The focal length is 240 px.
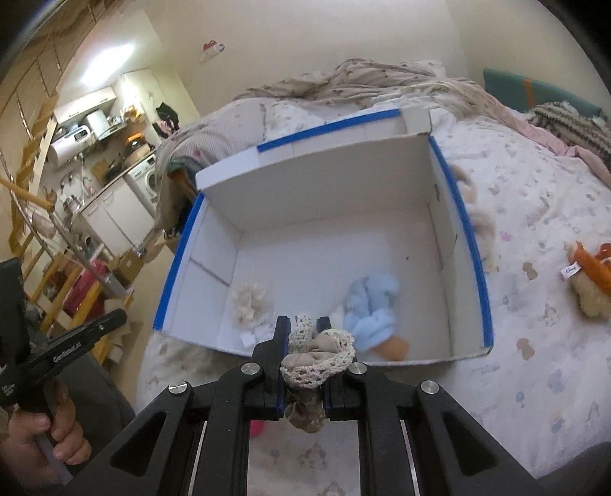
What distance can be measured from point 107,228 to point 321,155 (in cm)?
260.2

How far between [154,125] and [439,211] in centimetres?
346.7

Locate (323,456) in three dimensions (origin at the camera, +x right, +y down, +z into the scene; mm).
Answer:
(20, 190, 174)

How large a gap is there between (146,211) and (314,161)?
2.87 meters

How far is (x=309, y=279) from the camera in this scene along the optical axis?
31.9cm

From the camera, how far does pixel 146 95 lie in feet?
6.68

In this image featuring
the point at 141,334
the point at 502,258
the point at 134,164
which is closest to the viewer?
the point at 502,258

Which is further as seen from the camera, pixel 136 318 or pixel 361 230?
pixel 136 318

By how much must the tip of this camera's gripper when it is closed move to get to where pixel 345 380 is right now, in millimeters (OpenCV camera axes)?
(14, 5, -53)

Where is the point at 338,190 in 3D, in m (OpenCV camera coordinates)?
(0.047, -0.101, 0.306)

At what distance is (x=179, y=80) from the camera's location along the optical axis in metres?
2.55

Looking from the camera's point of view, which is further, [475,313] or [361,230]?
[361,230]

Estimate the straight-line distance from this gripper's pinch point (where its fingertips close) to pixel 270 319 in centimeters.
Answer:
18.2

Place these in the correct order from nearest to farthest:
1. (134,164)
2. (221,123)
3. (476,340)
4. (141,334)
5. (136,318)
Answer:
(476,340) → (221,123) → (141,334) → (136,318) → (134,164)

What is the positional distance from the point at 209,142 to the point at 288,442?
28.86 inches

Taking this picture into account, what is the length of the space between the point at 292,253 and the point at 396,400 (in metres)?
0.30

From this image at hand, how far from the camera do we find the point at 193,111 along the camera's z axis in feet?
9.60

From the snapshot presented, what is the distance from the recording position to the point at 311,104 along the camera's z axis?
1147 millimetres

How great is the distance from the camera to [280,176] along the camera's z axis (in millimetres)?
294

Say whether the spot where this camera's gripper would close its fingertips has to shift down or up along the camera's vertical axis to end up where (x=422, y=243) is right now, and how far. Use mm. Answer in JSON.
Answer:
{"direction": "up", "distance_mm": 64}

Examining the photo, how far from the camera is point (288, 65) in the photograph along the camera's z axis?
1169 millimetres

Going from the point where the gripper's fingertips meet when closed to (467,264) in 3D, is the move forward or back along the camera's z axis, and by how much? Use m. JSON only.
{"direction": "forward", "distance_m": 0.027}

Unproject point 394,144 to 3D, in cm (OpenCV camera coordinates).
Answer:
(10.3, -13.6, 22.8)

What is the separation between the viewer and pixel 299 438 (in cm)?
19.6

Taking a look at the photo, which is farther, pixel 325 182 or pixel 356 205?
pixel 356 205

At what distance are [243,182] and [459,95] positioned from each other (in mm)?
1000

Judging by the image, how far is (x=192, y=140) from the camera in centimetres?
57.0
